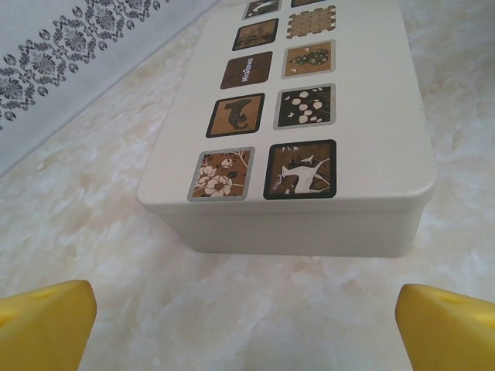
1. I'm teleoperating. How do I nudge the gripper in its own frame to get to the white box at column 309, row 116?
4.1 centimetres to the right, then 2.9 centimetres up, then 12.3 centimetres forward
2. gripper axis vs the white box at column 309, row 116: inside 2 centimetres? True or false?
False
